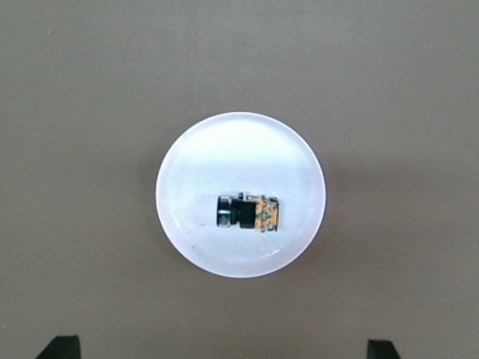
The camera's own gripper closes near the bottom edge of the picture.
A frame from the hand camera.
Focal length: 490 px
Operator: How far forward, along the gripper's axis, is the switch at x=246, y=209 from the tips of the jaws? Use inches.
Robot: Roughly 14.2 inches ahead of the tips.
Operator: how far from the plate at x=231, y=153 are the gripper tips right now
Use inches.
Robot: 15.2 inches from the fingertips.
